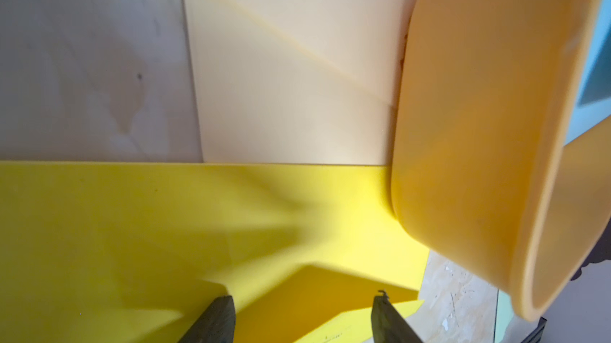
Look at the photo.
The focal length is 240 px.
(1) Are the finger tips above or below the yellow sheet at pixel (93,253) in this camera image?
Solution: In the camera image, the finger tips are below the yellow sheet at pixel (93,253).
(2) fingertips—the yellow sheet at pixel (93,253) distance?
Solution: The gap is 7.1 centimetres.
